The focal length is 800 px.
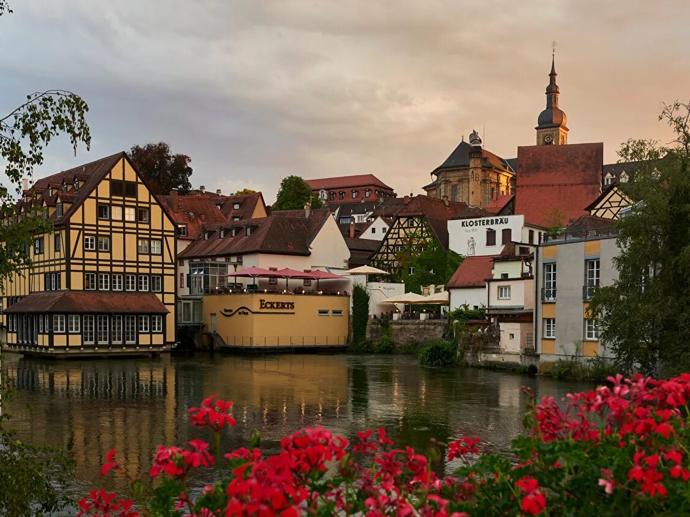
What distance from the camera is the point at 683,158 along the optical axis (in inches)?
925

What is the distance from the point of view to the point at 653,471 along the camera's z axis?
3340mm

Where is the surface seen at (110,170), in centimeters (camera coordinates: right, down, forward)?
(-1283, -484, 4380)

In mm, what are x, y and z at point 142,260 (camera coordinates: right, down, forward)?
(-11543, 104, 45634)

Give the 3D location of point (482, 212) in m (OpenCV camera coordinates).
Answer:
(10.64, -3.58, 61.94)

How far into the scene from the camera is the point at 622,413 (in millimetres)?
4015

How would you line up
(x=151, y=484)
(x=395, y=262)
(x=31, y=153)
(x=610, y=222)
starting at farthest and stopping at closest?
1. (x=395, y=262)
2. (x=610, y=222)
3. (x=151, y=484)
4. (x=31, y=153)

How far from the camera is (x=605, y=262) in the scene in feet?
97.9

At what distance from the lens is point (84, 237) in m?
43.5

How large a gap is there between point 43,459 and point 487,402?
13.5 m

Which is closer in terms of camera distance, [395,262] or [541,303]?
[541,303]

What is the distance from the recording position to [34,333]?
42.7 m

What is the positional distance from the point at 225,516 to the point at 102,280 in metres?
42.8

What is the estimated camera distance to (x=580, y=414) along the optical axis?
4.71 meters

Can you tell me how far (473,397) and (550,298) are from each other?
28.2ft

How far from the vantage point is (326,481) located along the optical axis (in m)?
3.91

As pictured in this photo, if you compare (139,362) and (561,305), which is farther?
(139,362)

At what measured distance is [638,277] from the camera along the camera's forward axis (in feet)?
80.6

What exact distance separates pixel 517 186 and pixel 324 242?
20.8 meters

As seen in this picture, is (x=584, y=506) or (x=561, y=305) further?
(x=561, y=305)

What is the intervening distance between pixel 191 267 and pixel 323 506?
50668 millimetres

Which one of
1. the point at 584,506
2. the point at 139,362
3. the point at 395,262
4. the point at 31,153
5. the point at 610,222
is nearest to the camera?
the point at 584,506

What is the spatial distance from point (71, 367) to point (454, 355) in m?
17.8
